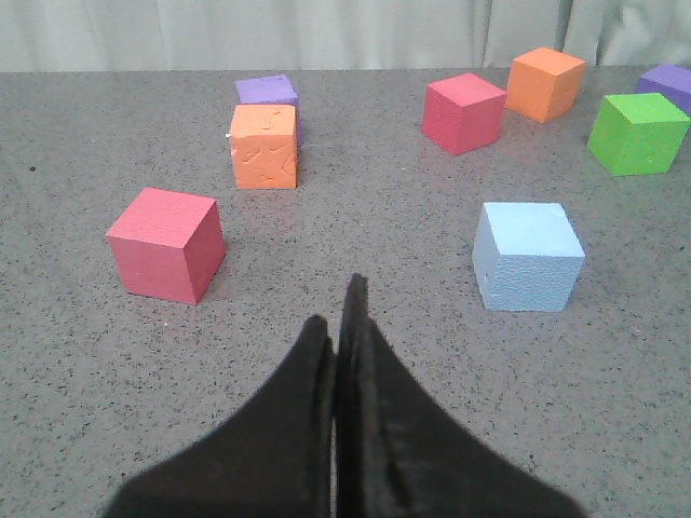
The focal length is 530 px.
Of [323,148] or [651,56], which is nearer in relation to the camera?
[323,148]

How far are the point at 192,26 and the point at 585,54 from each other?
54.5 centimetres

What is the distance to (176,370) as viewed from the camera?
1.206ft

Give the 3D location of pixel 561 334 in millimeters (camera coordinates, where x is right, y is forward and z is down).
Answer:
(159, 392, 73)

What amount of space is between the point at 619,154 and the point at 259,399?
54.6 cm

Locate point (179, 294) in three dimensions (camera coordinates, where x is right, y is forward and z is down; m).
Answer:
(-0.128, 0.409, 0.045)

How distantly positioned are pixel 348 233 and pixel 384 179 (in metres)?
0.094

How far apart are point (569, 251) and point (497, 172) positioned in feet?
0.648

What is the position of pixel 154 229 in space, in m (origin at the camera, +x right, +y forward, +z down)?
(-0.140, 0.388, -0.004)

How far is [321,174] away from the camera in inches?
21.72

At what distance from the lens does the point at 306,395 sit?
8.5 cm

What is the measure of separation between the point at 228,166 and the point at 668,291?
0.422 metres

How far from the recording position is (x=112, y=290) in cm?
42.5

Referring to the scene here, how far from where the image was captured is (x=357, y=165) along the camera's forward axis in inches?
22.21

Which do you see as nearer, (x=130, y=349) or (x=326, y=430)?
(x=326, y=430)

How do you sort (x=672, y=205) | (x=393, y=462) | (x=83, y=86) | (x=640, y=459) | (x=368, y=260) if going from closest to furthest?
(x=393, y=462), (x=640, y=459), (x=368, y=260), (x=672, y=205), (x=83, y=86)

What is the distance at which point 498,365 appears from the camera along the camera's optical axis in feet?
1.219

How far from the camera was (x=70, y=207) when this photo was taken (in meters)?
0.509

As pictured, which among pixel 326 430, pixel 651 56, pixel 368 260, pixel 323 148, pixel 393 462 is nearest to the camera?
pixel 393 462

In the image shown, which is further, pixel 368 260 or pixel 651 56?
pixel 651 56

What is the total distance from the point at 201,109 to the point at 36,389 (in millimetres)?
402

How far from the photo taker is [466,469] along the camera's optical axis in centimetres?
6.5

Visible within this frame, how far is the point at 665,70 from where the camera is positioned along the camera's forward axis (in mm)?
603
